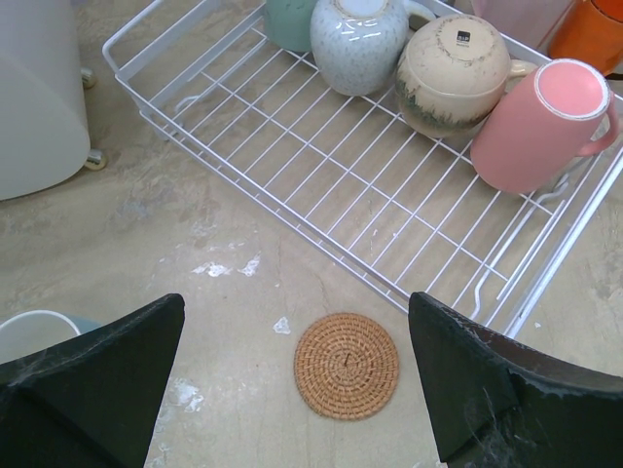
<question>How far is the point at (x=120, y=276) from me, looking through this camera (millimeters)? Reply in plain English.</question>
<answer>The estimated depth of the point at (x=120, y=276) from the camera is 398 mm.</answer>
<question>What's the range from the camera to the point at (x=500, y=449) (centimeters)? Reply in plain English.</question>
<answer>Relative to the camera, the point at (x=500, y=449) sits at a depth of 7.7 cm.</answer>
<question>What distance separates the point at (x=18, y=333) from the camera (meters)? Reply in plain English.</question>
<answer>The camera sees the point at (x=18, y=333) at a depth of 0.285 m.</answer>
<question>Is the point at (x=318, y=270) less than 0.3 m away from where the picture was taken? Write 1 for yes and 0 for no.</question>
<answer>0</answer>
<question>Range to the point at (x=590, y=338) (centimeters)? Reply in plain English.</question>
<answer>In this image, the depth of the point at (x=590, y=338) is roughly 36.7 cm.</answer>
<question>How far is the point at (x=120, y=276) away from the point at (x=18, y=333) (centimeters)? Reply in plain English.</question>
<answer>The segment joining the point at (x=120, y=276) and the point at (x=18, y=333) has a length of 11.9 cm.</answer>
